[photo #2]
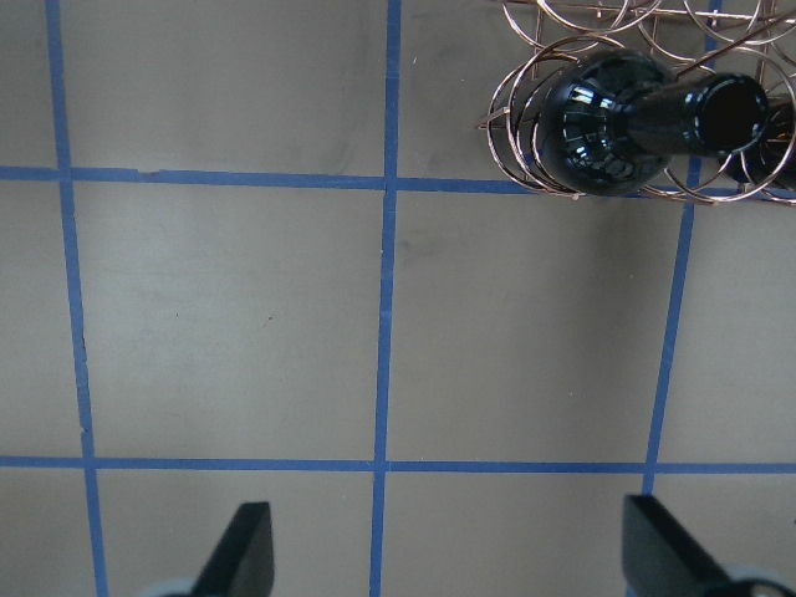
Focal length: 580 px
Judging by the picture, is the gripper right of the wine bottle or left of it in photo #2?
left

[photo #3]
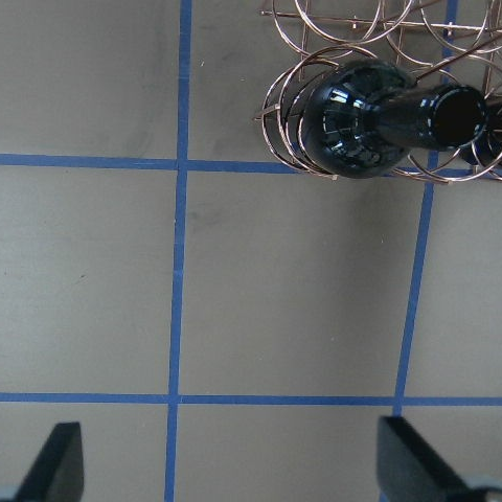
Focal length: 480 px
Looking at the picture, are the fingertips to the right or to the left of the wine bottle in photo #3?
left

